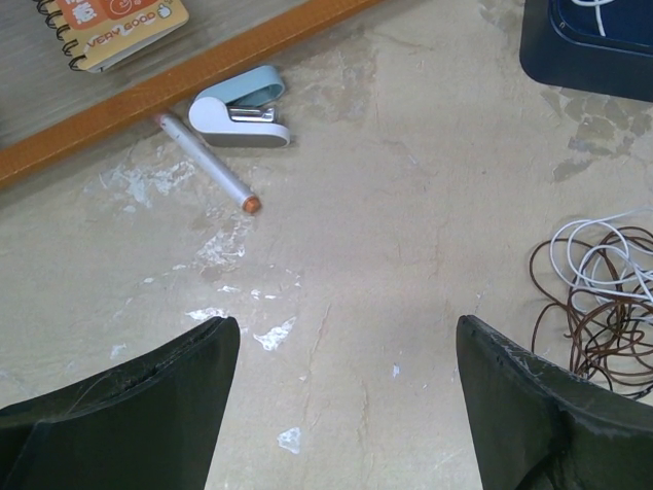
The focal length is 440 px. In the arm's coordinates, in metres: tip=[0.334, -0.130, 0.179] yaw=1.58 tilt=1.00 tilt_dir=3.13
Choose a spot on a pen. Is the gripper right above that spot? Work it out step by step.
Pen: pixel (172, 126)
Where the gripper would land: (347, 325)
Gap right in the picture ~ -0.125 m
Gap up in the picture ~ 0.136 m
Picture right, in the arm's axes = (cos(yaw), sin(yaw)) = (cos(1.58), sin(1.58)) = (-0.009, 1.000)
Picture up, in the arm's axes = (-sin(yaw), cos(yaw)) = (-1.000, -0.009)
Move = gap right * picture right + gap up * picture up = -0.125 * (-0.009, 1.000) + 0.136 * (-1.000, -0.009) = (-0.135, -0.126) m
Target = tip + move = (0.334, -0.130) + (-0.135, -0.126) = (0.199, -0.256) m
Length of the move = sqrt((-0.135)**2 + (-0.126)**2) = 0.185 m
Lined up (within 0.02 m)? 0.185 >= 0.02, so no
